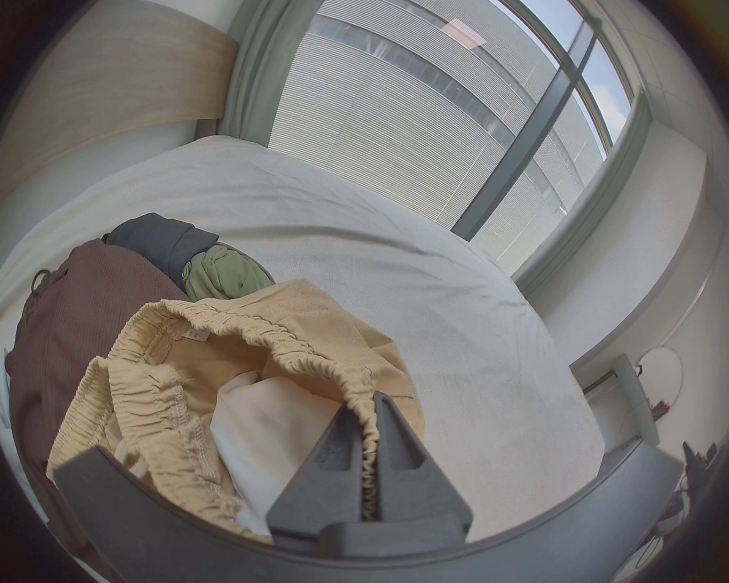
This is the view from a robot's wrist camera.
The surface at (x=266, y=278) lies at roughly 22 cm from the camera.
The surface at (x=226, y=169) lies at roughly 44 cm from the camera.
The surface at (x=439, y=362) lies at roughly 30 cm from the camera.
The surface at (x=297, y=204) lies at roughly 45 cm from the camera.
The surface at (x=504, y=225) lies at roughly 122 cm from the camera.
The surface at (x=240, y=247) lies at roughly 27 cm from the camera.
